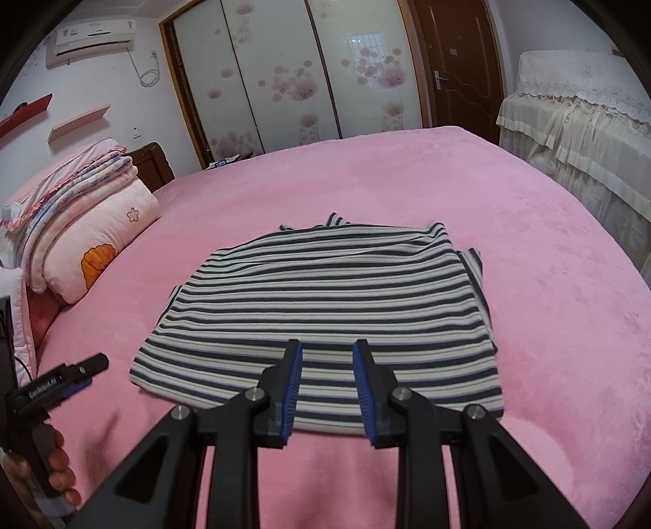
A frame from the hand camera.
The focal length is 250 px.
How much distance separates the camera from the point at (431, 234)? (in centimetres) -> Close to 35.4 centimetres.
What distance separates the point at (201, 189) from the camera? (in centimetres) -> The depth is 108.8 centimetres.
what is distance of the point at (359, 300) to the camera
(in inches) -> It's 11.6 inches away.
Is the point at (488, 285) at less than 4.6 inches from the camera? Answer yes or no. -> No.
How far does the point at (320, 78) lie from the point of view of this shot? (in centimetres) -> About 148.9 centimetres from the camera.
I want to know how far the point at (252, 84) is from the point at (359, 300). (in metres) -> ~2.219 metres
